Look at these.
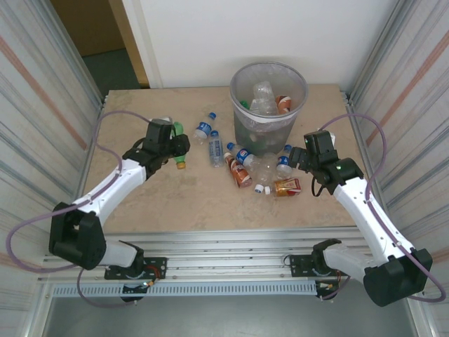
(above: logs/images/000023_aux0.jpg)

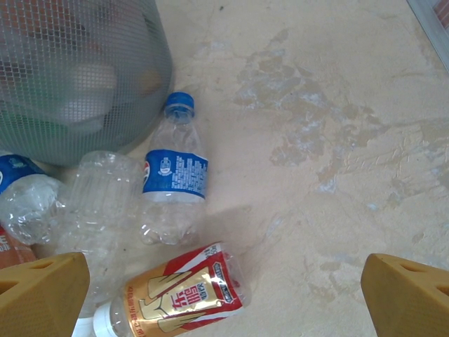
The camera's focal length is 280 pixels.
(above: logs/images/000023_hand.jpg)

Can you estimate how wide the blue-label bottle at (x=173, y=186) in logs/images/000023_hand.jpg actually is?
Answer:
roughly 6.0 cm
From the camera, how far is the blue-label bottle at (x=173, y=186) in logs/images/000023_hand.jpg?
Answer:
roughly 25.1 cm
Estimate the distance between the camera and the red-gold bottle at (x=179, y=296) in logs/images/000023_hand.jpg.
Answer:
roughly 21.5 cm
